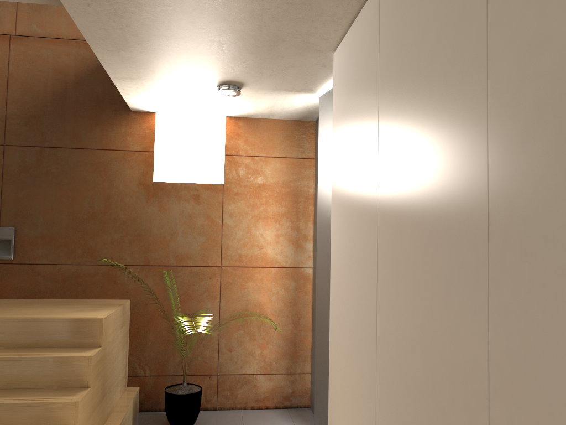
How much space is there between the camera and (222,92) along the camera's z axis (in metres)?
3.50

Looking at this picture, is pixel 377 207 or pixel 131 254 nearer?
pixel 377 207

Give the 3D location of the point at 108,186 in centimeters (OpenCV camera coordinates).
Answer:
(-148, -22, 414)

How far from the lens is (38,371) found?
2.82m

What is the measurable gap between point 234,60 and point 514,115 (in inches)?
86.2

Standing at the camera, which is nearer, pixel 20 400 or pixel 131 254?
pixel 20 400

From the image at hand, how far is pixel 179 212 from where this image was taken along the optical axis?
13.8ft

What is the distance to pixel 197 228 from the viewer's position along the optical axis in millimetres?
4218

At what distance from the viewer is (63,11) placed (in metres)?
4.27

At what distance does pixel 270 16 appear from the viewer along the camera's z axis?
2.39m

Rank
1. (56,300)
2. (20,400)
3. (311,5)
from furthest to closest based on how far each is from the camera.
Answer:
(56,300)
(20,400)
(311,5)

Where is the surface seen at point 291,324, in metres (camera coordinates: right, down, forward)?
(0.07, 0.98, 4.28)

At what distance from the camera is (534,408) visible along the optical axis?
0.97m

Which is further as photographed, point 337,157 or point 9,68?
point 9,68

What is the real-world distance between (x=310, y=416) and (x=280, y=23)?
3095mm

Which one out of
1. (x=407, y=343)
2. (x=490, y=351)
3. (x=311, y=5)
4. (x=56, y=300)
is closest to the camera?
(x=490, y=351)

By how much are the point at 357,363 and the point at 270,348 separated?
7.19 feet

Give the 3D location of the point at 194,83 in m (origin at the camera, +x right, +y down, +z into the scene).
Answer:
(-0.62, -0.90, 3.42)

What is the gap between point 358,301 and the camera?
85.8 inches

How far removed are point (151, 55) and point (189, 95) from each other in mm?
794

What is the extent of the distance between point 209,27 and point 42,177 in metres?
2.33

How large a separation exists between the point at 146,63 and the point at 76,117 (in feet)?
4.58

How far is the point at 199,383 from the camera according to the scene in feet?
13.6
